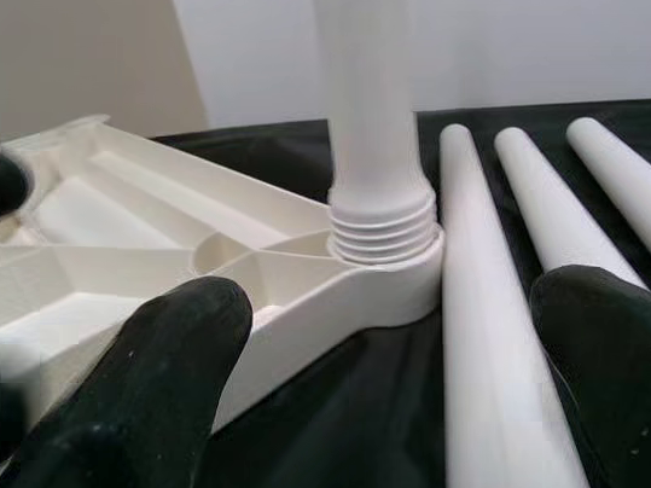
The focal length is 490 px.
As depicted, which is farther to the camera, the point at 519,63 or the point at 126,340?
the point at 519,63

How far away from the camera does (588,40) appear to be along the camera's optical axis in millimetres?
425

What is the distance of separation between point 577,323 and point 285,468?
11.3 centimetres

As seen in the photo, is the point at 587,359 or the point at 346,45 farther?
the point at 346,45

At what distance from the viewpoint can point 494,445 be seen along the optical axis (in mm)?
113

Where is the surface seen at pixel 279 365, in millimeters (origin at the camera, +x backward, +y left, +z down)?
(-189, 17, 46)

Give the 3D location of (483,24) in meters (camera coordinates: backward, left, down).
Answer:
(-0.449, -0.148, -0.205)

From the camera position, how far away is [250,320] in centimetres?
10.5

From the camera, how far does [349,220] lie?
0.197 metres

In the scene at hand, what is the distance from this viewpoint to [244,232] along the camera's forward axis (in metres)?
0.316

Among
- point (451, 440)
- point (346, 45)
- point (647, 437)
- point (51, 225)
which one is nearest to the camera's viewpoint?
point (647, 437)

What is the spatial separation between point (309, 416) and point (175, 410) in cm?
12.0

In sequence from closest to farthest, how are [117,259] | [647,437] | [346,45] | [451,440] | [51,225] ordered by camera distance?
[647,437] → [451,440] → [346,45] → [117,259] → [51,225]

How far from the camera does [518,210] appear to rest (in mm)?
285

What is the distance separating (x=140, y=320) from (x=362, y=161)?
12.9cm

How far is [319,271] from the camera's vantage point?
215 millimetres

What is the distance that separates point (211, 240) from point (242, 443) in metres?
0.128

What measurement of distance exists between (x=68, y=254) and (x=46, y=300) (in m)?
0.029

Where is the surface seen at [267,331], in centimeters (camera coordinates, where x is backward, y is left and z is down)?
(-17.9, 2.1, 3.1)

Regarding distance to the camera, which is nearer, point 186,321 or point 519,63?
point 186,321

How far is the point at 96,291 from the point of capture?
0.919ft

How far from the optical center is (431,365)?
0.629 feet
